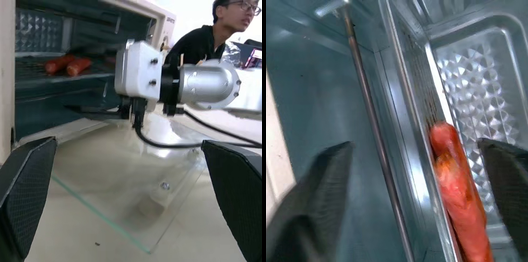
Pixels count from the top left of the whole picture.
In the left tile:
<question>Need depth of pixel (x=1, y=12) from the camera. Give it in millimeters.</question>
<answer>~141 millimeters</answer>
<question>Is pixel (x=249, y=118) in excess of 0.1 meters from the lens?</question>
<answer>Yes</answer>
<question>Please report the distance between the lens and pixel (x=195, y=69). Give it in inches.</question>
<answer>~9.7 inches</answer>
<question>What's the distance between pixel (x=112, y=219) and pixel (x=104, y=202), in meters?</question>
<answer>~0.021 meters</answer>
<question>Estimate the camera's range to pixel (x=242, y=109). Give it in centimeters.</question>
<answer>~26.5 centimeters</answer>
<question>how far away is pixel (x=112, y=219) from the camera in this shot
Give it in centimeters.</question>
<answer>~20.5 centimeters</answer>
